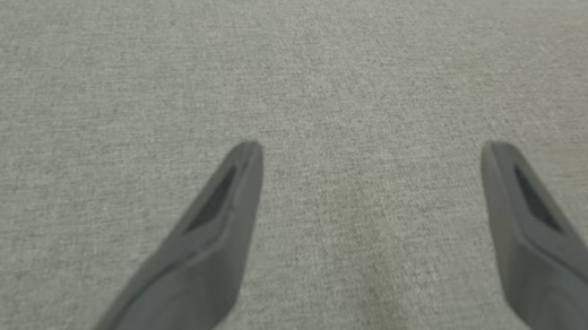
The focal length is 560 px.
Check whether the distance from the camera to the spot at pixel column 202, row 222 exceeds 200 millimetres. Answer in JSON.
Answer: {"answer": false}
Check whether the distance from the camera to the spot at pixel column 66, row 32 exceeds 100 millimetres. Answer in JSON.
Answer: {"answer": true}
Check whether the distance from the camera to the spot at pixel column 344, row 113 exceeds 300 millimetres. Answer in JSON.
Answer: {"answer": false}
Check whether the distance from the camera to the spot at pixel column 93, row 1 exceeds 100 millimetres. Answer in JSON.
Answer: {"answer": true}
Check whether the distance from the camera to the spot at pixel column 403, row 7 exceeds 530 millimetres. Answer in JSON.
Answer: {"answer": false}
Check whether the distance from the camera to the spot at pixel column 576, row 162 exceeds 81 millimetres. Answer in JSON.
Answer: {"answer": true}
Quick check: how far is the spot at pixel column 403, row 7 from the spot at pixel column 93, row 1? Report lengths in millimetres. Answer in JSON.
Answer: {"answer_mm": 140}
